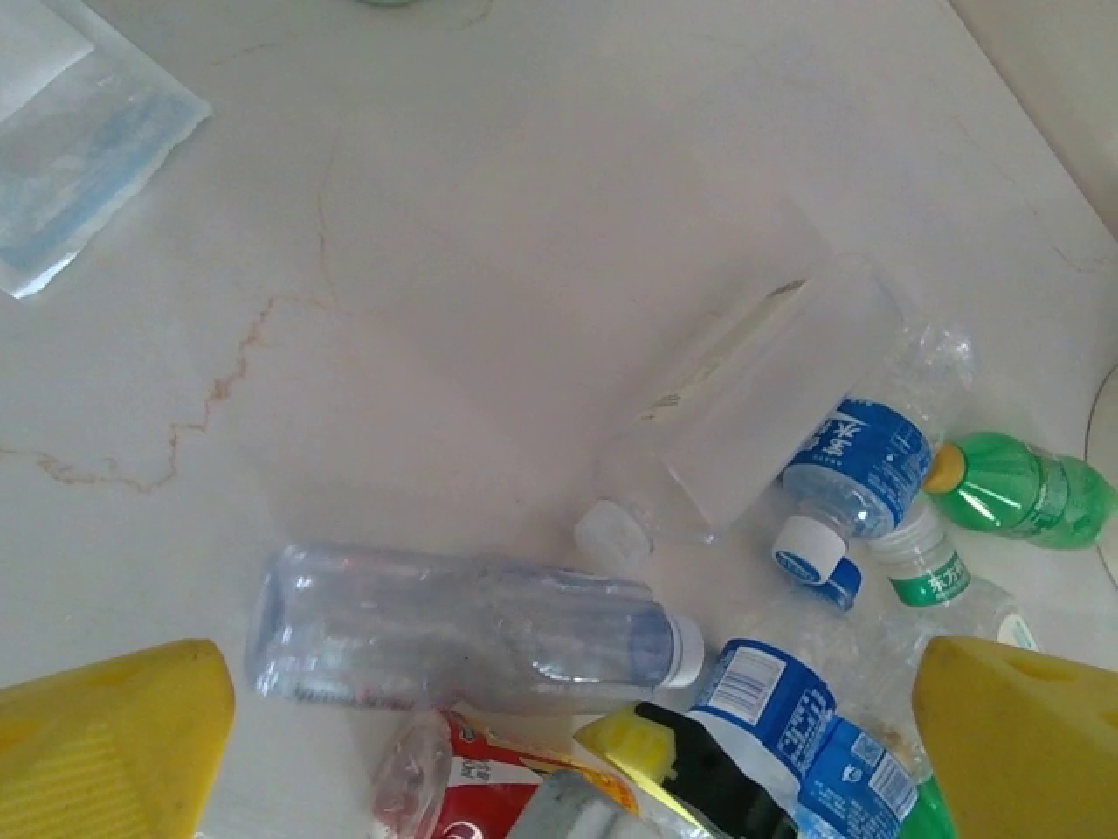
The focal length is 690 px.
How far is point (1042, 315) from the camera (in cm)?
51.1
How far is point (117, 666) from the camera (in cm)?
8.3
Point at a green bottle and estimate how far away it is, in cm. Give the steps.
Pixel: (996, 485)
Opposite edges: (1007, 536), (1035, 449)
Size in pixels = sqrt((1035 - 1007)**2 + (536 - 449)**2) = 91 px
Actual size ~ 5.3 cm
Depth = focal length * actual size / size in pixels = 690 * 5.3 / 91 = 40.2 cm
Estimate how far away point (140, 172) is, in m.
0.250
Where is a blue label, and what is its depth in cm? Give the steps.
Pixel: (762, 689)
Opposite edges: (750, 733), (797, 660)
Size in pixels = sqrt((797 - 750)**2 + (733 - 660)**2) = 87 px
Actual size ~ 3.9 cm
Depth = focal length * actual size / size in pixels = 690 * 3.9 / 87 = 30.9 cm
